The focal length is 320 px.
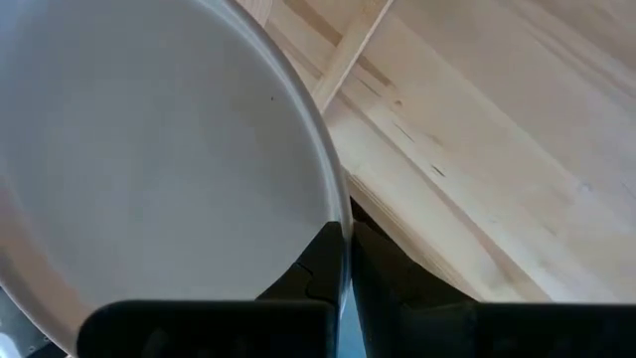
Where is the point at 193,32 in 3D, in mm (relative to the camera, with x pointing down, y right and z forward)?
(-52, -44, 111)

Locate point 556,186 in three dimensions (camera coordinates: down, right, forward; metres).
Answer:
(0.003, 0.178, 0.239)

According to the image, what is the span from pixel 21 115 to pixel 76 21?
56 millimetres

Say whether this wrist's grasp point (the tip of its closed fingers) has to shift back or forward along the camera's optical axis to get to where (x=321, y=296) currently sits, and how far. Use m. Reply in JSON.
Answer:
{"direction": "back", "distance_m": 0.050}

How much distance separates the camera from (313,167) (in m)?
0.111

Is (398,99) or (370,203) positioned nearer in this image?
(398,99)

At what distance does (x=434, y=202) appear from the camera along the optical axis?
0.313 m

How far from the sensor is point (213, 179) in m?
0.134

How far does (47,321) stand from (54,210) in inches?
2.17

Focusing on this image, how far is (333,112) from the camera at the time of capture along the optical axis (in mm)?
342

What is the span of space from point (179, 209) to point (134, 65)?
0.062 metres

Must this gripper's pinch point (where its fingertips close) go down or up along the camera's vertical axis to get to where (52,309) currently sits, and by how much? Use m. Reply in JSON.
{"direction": "down", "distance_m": 0.046}

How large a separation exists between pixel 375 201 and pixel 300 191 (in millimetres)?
253

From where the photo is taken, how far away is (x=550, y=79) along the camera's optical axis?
0.699 ft

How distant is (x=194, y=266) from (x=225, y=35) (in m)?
0.102

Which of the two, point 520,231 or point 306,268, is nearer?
point 306,268

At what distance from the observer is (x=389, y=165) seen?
1.073 ft

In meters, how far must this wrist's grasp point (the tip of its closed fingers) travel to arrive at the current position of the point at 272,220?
0.034

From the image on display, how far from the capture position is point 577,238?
247 millimetres

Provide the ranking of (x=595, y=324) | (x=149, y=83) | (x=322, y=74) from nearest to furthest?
(x=595, y=324) → (x=149, y=83) → (x=322, y=74)

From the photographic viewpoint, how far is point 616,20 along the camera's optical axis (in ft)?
0.598

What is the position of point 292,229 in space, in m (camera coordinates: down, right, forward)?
(0.018, -0.011, 0.124)

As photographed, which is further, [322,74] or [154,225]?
[322,74]

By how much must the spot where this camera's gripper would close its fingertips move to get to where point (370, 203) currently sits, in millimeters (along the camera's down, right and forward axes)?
(5, 47, 257)

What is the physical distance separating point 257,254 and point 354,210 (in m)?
0.263

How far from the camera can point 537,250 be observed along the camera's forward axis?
27.1cm

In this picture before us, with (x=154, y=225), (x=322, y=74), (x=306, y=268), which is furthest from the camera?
(x=322, y=74)
